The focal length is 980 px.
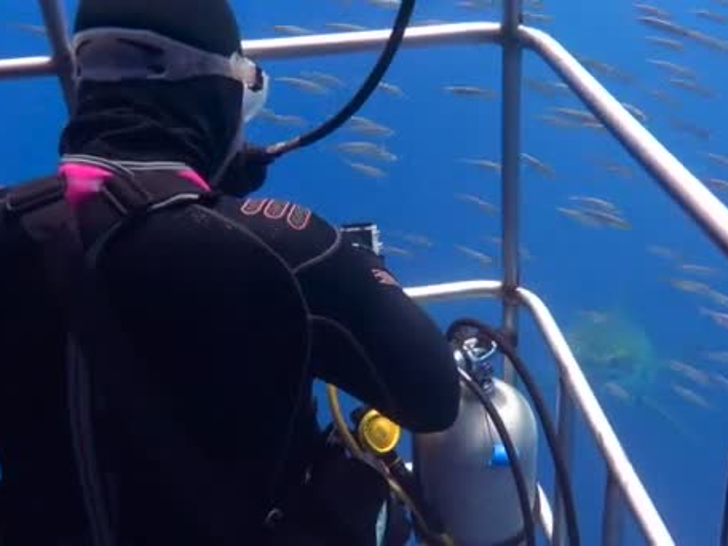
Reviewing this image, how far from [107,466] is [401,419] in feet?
1.28

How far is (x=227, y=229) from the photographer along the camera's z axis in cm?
106

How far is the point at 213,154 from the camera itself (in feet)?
4.16

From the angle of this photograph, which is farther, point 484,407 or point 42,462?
point 484,407

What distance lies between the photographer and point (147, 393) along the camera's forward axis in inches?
42.5

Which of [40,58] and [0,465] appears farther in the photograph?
[40,58]

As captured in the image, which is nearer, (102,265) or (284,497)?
(102,265)

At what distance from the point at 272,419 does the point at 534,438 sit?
29.4 inches

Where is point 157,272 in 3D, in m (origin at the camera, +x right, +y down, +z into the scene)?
(-0.22, 0.00, 1.05)

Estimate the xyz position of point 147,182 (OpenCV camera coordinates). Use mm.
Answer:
(-238, -99, 1088)

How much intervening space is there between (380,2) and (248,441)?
4991mm

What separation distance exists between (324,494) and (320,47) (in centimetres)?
88

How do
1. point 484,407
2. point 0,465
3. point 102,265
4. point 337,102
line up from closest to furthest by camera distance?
point 102,265 < point 0,465 < point 484,407 < point 337,102

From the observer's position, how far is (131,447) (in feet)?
3.67

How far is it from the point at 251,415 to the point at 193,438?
0.23 feet

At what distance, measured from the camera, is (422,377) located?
126 centimetres

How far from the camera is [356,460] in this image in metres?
1.34

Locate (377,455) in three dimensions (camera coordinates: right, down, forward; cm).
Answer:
(2, 30, 162)

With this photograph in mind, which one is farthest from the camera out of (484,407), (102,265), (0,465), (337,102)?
(337,102)

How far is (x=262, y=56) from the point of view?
1.80 metres

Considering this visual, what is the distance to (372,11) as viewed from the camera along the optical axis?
1376 inches

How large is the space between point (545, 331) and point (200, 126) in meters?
0.96

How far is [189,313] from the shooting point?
1062 millimetres
